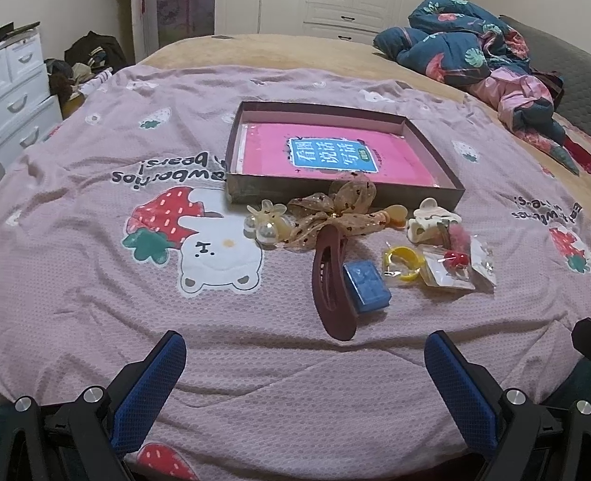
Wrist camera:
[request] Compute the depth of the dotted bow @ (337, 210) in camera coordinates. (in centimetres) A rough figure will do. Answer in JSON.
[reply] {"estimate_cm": 30}
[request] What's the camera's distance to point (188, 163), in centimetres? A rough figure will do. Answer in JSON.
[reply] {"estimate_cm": 36}
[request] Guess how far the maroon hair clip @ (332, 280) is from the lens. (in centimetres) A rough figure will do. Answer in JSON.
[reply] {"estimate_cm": 24}
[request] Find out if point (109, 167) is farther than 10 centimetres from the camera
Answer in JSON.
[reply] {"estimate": true}
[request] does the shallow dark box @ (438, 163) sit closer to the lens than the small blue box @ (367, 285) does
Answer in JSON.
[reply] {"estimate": false}
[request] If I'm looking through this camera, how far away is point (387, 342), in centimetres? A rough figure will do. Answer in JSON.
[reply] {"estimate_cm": 22}
